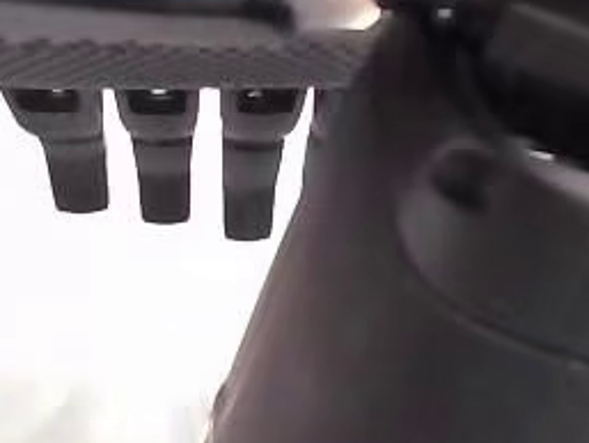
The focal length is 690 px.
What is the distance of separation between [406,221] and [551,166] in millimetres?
12

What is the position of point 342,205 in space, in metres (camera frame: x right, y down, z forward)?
(0.004, -0.001, 0.064)

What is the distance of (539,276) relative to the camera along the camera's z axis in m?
0.056

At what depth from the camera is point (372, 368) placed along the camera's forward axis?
2.52 inches

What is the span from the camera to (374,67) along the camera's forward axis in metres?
0.062

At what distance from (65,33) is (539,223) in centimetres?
4.3

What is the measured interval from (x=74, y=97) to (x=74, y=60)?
0.216 ft

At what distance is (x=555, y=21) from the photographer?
53 millimetres

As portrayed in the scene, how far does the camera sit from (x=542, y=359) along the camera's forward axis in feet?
0.196

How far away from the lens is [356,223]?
0.063 metres

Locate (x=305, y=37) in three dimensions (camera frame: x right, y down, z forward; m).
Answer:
(0.001, -0.017, 0.065)

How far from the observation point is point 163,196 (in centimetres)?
17.2

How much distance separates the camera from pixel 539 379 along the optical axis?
6.1 centimetres

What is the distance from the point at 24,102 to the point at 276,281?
0.273 feet

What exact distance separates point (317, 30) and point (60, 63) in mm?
28

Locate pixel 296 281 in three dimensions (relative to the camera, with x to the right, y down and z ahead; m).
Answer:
(0.000, 0.006, 0.070)

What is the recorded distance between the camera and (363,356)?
0.064m
